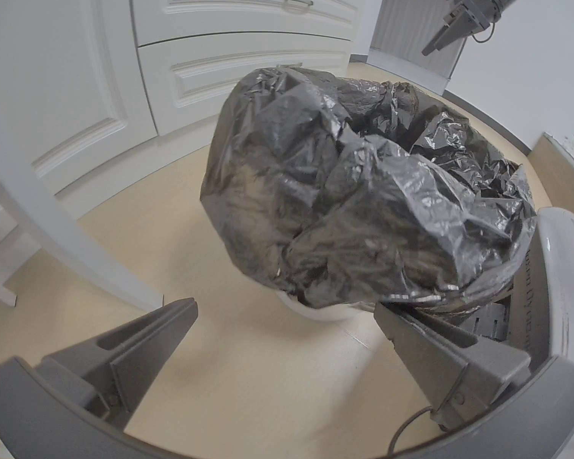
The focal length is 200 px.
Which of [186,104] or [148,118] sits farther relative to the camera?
[186,104]

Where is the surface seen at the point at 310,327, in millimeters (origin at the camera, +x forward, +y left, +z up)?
(264, -33, -138)

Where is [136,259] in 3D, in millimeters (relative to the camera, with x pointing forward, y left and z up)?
(282, 254, -57)

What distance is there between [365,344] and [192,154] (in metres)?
0.528

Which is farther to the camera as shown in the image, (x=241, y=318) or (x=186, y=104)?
(x=186, y=104)

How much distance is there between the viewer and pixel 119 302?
0.785ft

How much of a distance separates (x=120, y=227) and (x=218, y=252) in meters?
0.210

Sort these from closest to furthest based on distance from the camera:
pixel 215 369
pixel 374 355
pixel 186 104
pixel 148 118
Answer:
pixel 215 369 → pixel 374 355 → pixel 148 118 → pixel 186 104

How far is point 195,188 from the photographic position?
1.252 ft

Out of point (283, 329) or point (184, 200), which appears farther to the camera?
point (184, 200)

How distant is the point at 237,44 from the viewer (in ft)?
1.004

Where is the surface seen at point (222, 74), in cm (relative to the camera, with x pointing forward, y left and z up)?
(34.1, 14.5, 33.7)

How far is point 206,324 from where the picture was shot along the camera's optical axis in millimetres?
251

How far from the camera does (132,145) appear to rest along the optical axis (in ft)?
0.988

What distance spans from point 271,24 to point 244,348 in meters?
0.644

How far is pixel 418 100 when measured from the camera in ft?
0.521

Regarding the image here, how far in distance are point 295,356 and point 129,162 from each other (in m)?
0.462

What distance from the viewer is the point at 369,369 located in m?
0.232

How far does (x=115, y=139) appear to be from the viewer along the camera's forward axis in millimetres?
265

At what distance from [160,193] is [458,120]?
494 mm

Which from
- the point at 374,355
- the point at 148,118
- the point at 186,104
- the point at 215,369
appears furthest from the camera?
the point at 186,104

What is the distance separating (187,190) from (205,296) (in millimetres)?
224

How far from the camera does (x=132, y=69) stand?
206 mm
